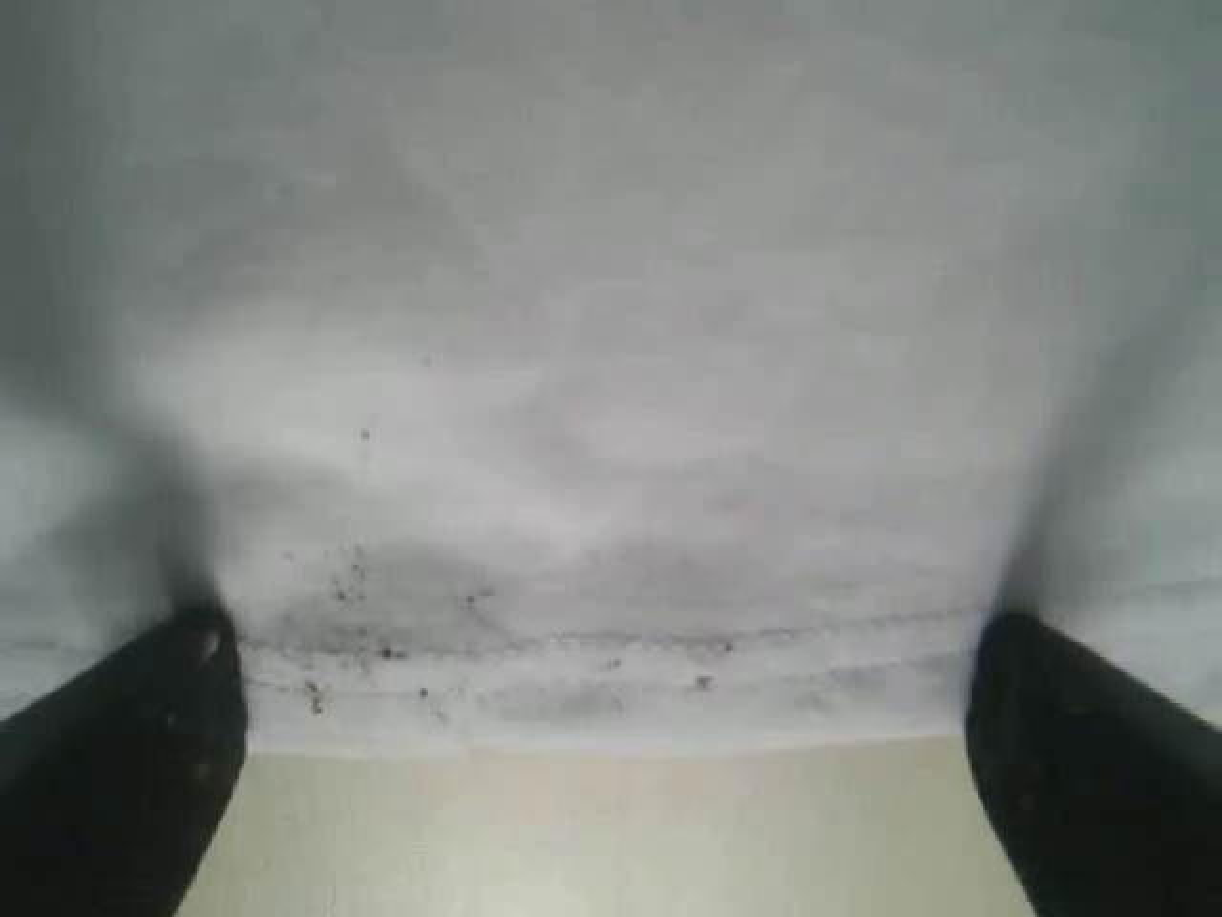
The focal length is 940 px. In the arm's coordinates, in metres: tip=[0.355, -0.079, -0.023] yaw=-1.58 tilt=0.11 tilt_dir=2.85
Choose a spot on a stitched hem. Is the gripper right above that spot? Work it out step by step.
Stitched hem: pixel (611, 667)
Spot straight below the gripper: (604, 670)
Offset right in the picture ≈ 0.001 m
Offset up in the picture ≈ 0.003 m
Picture right, in the arm's axes = (cos(yaw), sin(yaw)) = (cos(-1.58), sin(-1.58)) = (-0.009, -1.000)
Picture up, in the arm's axes = (-sin(yaw), cos(yaw)) = (1.000, -0.009)
Move = offset right × picture right + offset up × picture up = 0.001 × (-0.009, -1.000) + 0.003 × (1.000, -0.009) = (0.003, -0.001) m
New position = tip + move = (0.355, -0.079) + (0.003, -0.001) = (0.358, -0.080) m
Length of the move = √(0.003² + (-0.001)²) = 0.003 m
Lined up (within 0.02 m)? 0.003 < 0.02, so yes
